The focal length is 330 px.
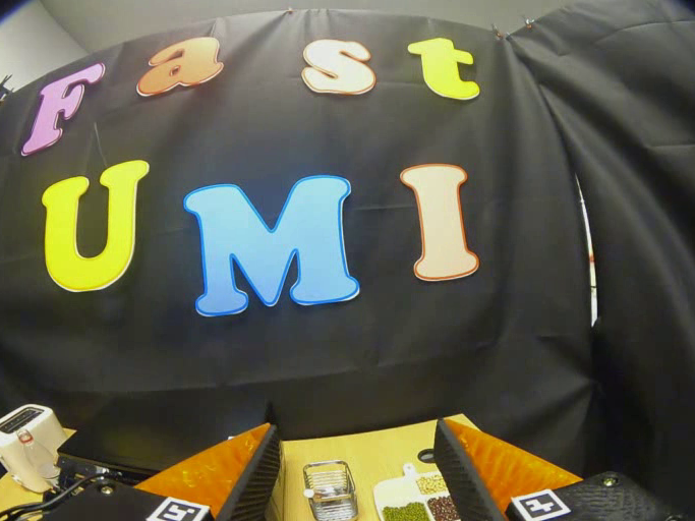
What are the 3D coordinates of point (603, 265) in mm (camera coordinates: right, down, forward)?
(643, -8, 638)

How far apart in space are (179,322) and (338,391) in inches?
14.51

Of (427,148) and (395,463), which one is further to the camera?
(427,148)

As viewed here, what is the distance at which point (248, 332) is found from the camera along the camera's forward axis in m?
0.614

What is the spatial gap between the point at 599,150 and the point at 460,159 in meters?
0.404

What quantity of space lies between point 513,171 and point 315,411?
0.809m

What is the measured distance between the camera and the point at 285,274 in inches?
25.00

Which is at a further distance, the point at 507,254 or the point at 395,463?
the point at 507,254

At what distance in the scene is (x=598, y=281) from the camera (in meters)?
0.656

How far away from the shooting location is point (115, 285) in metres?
0.565

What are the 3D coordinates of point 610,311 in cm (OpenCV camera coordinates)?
(65.4, 12.3, 61.1)

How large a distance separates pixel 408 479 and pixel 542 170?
2.849 feet

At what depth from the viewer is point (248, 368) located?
60.7cm

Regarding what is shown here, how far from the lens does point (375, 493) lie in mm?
399

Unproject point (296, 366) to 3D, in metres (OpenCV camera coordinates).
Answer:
(-0.104, 0.243, 0.623)

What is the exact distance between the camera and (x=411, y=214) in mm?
691

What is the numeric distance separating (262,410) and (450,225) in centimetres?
57.4

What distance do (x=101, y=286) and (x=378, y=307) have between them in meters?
0.602

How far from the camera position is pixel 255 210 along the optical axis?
632mm

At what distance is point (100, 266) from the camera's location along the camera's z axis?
55.4cm
